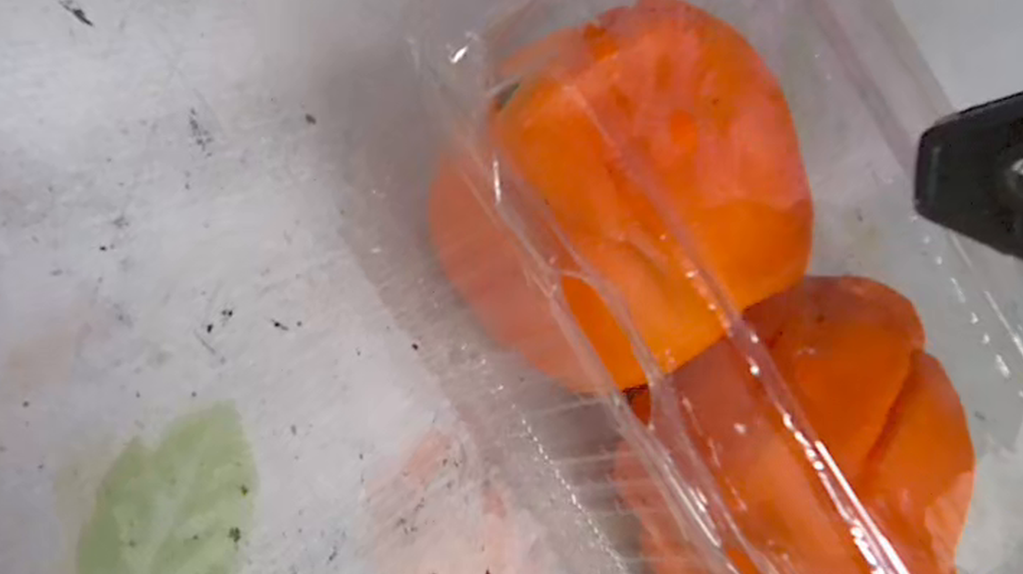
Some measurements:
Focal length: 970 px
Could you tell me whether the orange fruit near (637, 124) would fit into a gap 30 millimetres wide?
no
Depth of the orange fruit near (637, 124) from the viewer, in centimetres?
18.9 centimetres
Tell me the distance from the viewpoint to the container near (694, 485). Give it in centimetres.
18.9 centimetres
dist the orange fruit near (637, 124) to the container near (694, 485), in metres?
0.067 metres
